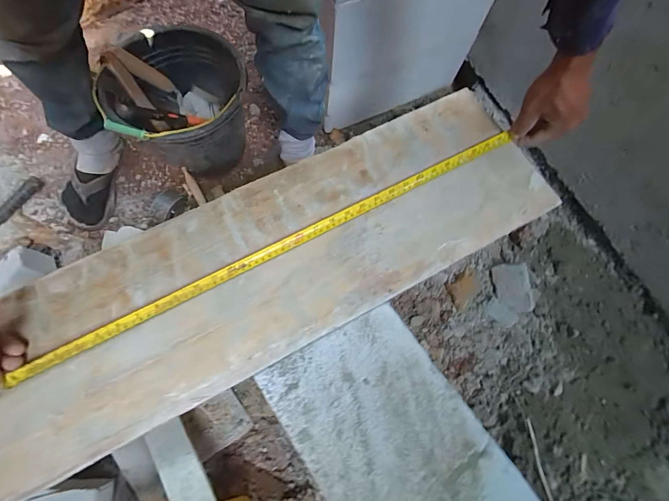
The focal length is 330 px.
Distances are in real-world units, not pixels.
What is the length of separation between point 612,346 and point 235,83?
1.161 metres

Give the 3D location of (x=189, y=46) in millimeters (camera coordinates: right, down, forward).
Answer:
(-352, -496, 795)

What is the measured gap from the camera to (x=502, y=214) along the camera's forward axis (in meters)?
0.471

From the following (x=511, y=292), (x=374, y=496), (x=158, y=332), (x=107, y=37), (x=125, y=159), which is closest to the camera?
(x=374, y=496)

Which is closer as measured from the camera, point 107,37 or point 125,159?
point 125,159

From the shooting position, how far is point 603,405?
701mm

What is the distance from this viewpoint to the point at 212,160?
0.809 metres

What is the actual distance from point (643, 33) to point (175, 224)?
0.862 m

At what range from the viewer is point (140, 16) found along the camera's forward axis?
1.059 metres

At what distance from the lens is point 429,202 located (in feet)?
1.611

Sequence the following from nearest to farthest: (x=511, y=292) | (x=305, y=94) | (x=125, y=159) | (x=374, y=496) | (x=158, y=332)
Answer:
1. (x=374, y=496)
2. (x=158, y=332)
3. (x=305, y=94)
4. (x=511, y=292)
5. (x=125, y=159)

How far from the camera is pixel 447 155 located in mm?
504

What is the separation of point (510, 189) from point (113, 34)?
1.220m

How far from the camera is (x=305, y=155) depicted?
0.811 m

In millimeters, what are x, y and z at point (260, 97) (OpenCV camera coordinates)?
(-213, -443, 945)

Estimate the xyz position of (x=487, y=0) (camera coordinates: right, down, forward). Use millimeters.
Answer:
(373, -612, 798)

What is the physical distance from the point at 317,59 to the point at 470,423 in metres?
0.607

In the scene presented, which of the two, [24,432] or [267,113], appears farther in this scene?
[267,113]

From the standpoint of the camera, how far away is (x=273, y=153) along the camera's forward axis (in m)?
0.898

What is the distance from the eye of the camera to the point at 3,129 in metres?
0.877

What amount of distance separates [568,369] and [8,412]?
0.991 metres

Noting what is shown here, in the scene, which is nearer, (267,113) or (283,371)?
(283,371)

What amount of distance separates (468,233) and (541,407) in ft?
1.596
